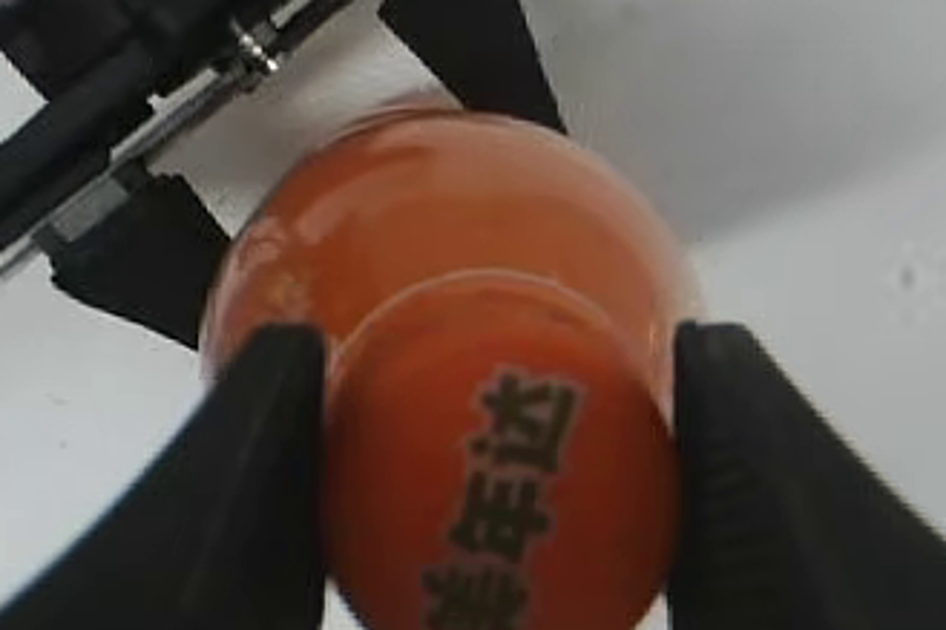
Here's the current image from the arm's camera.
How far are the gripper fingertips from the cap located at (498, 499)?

About 0.013m straight-line.

